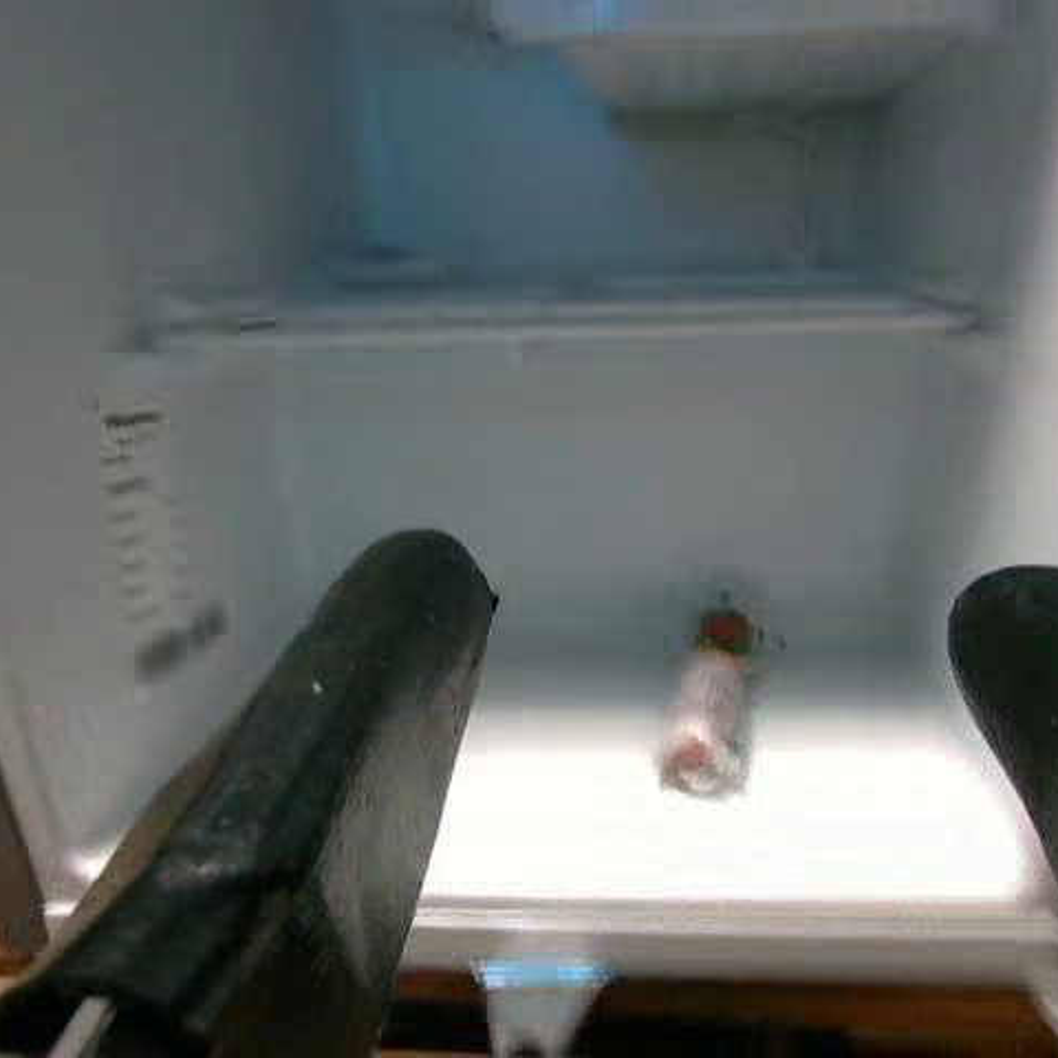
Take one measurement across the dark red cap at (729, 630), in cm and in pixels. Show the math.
Real size ≈ 2.7 cm
Endpoints: (701, 621), (751, 638)
Apparent size = √((751 − 701)² + (638 − 621)²) = 53 px
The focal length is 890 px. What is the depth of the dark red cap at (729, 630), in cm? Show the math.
Distance from the camera = focal length × real size / apparent size = 890 × 2.7 / 53 = 45.3 cm
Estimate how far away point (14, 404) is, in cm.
30.1
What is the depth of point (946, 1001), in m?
0.307
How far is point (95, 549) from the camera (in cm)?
33.8
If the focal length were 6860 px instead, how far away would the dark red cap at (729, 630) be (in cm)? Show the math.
Distance from the camera = focal length × real size / apparent size = 6860 × 2.7 / 53 = 349.5 cm
